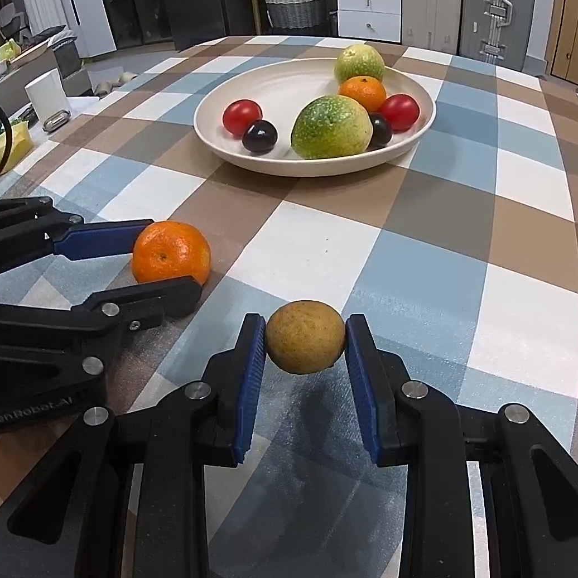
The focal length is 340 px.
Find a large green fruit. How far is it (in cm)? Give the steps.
Location: (332, 127)
Edges: (292, 128), (371, 124)
Size in the image = sqrt((371 - 292)**2 + (128 - 124)**2) = 79 px
Physical size ~ 5.0 cm
Depth = focal length * physical size / size in the image = 340 * 5.0 / 79 = 21.5 cm
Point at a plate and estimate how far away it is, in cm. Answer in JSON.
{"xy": [283, 87], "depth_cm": 32.6}
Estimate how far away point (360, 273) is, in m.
0.178
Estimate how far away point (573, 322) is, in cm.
14.0
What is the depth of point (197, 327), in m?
0.163
